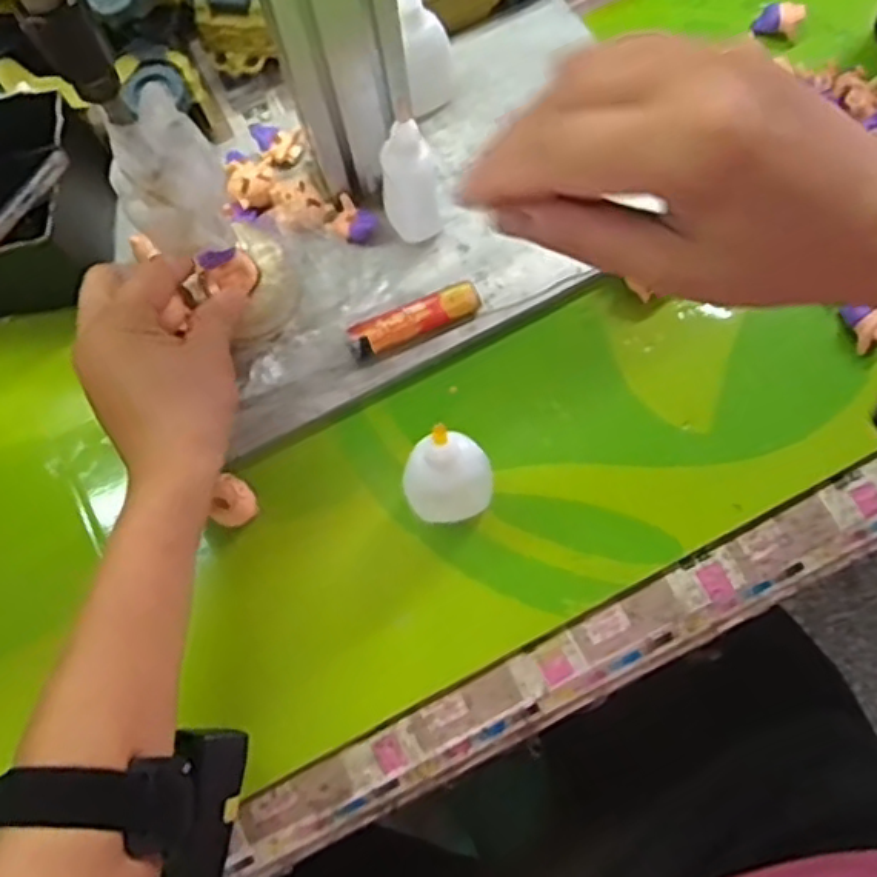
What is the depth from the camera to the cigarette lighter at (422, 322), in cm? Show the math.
Edge pixels: (350, 348), (479, 296)
True size across the line of sight ~ 8.2 cm
Apparent size = sqrt((479 - 350)**2 + (348 - 296)**2) = 139 px
Focal length ~ 870 px
Depth = focal length * true size / apparent size = 870 * 8.2 / 139 = 51.3 cm
